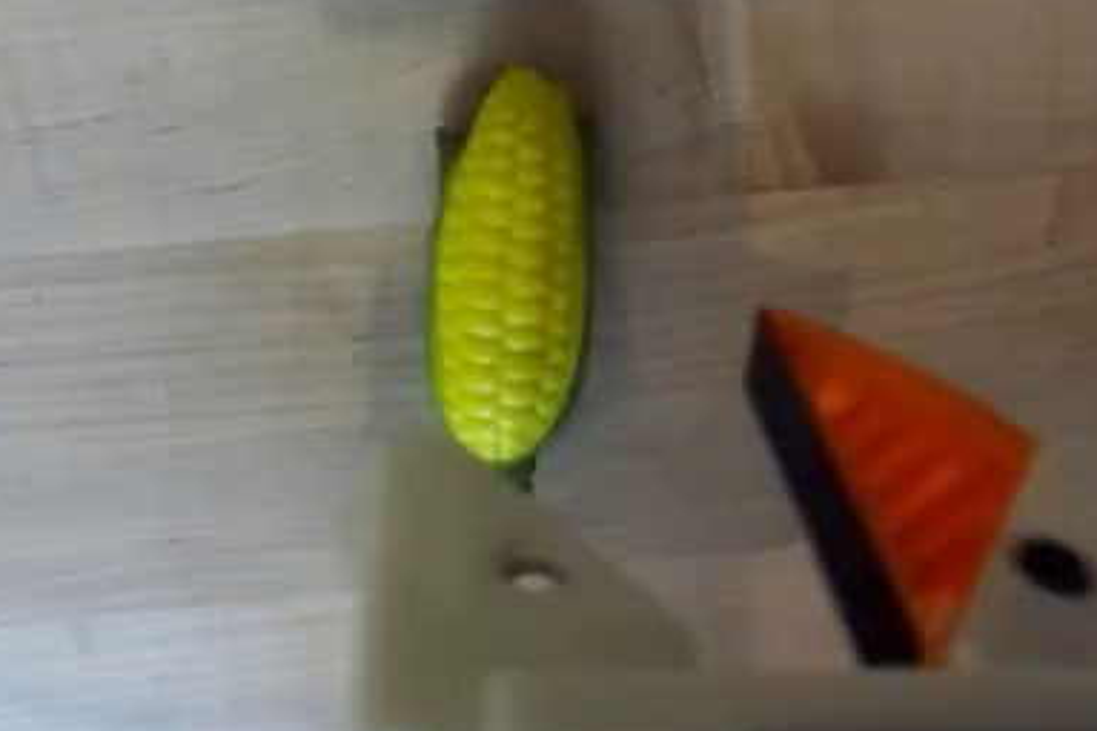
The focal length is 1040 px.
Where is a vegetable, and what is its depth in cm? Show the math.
Location: (508, 259)
Opposite edges: (428, 276), (591, 276)
Apparent size = 591 - 428 = 163 px
Actual size ≈ 3.4 cm
Distance = focal length · actual size / apparent size = 1040 · 3.4 / 163 = 21.7 cm
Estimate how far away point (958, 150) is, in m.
0.243
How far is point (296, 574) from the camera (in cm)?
26.1
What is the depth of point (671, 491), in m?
0.261
